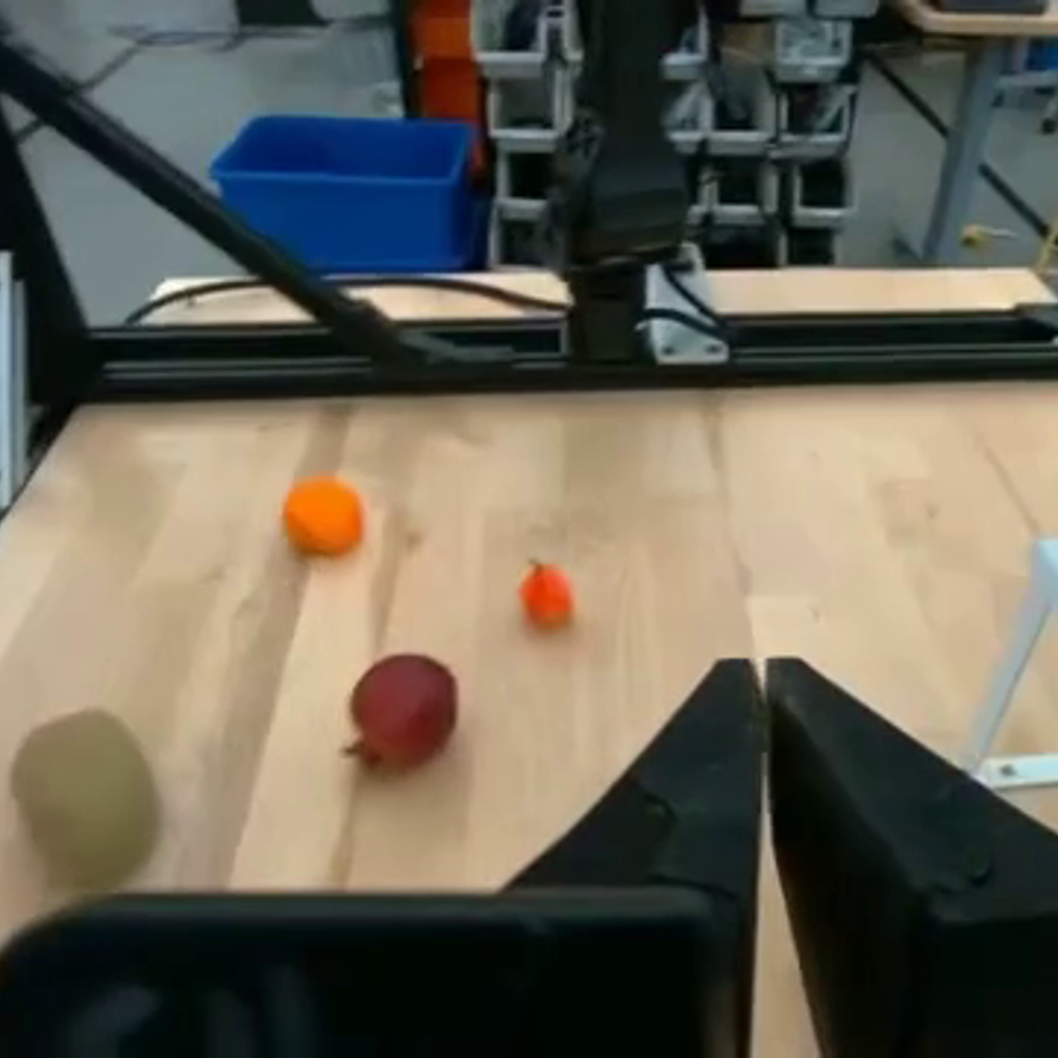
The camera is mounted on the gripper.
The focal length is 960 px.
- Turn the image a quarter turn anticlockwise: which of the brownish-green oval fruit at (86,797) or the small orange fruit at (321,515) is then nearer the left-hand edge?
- the small orange fruit
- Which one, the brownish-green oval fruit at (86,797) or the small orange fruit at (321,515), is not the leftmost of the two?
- the small orange fruit
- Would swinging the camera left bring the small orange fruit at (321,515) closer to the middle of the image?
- yes
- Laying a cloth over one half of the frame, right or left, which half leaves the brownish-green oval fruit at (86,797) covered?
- left
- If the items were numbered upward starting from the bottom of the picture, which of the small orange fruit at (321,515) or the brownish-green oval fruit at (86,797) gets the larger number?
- the small orange fruit
